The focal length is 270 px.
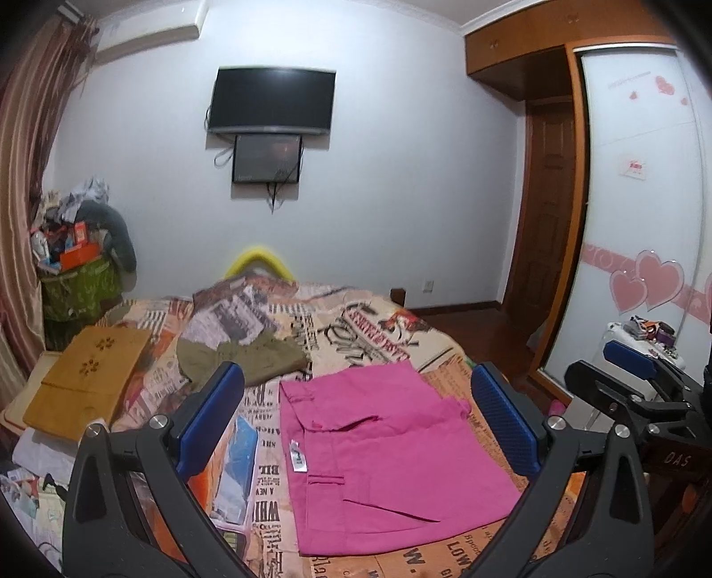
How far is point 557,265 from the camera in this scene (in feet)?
5.547

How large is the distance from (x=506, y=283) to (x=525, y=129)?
1.448 m

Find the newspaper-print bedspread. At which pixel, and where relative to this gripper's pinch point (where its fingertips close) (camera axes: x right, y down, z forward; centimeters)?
(356, 320), offset (-0.3, 6.4, 66.8)

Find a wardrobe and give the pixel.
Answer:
[641, 222]

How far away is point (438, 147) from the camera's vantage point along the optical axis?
1706mm

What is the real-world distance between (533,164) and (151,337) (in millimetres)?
2738

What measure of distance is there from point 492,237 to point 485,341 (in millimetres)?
910

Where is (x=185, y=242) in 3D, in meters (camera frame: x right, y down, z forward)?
(-1.039, -0.265, 1.405)

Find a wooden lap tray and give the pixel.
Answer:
(84, 378)

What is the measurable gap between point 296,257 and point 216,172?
2.400ft

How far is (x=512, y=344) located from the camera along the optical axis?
176.5 cm

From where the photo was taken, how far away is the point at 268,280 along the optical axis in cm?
95.4

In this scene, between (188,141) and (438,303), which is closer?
(188,141)

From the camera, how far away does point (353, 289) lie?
3.121ft

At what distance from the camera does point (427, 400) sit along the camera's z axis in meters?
0.485

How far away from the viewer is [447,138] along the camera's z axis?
1.703m

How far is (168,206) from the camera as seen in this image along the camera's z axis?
129.7cm

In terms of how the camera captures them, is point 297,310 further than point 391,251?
No

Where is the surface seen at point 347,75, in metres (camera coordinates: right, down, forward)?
(-0.060, -1.334, 1.350)

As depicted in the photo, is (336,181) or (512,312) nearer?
(336,181)
